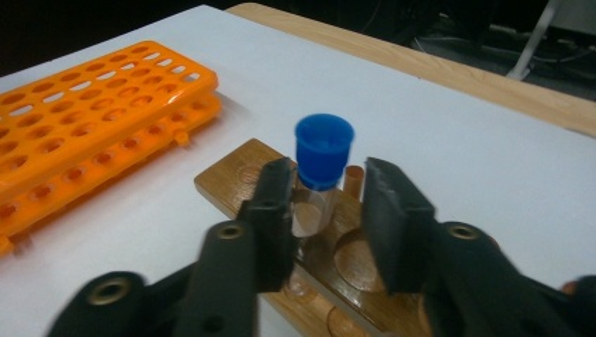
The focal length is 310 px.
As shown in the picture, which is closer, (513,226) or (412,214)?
(412,214)

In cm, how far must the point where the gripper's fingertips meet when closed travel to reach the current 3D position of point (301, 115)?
19.0

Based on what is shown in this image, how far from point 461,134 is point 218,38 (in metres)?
0.335

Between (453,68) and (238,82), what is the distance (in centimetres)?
26.6

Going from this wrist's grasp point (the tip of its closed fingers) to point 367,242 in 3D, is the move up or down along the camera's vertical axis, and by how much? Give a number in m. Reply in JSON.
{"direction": "down", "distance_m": 0.018}

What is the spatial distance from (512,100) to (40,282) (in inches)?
17.37

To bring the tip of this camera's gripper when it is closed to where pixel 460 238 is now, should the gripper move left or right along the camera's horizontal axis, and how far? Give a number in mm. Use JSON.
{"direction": "right", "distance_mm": 27}

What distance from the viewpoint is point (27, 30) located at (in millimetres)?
789

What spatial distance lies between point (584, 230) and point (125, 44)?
1.747 ft

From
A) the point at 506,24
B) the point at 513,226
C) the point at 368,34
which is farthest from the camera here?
the point at 506,24

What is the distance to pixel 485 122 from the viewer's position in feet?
0.897

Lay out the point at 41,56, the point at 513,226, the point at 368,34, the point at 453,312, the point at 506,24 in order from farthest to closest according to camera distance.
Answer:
the point at 506,24
the point at 368,34
the point at 41,56
the point at 513,226
the point at 453,312

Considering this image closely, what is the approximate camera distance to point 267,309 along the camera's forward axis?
172mm

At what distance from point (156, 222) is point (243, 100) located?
15.5 cm

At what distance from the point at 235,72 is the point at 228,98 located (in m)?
0.055

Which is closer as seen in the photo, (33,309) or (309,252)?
(309,252)

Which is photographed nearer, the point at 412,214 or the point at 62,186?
the point at 412,214

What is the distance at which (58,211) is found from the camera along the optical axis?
0.228 metres

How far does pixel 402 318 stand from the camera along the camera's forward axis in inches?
3.20

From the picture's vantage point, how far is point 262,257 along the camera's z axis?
0.242ft

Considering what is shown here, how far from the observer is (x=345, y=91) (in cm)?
31.8

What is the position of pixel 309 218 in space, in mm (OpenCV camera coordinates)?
(4, 16, 99)

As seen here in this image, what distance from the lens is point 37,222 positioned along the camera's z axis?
22.2 centimetres

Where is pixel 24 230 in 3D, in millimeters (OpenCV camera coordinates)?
(-195, 45, 217)

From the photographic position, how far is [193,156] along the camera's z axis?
26.2cm

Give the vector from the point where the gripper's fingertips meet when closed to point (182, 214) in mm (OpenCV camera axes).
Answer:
(-92, 27, 108)

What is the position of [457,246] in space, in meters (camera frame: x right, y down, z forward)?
(0.033, 0.016, 0.063)
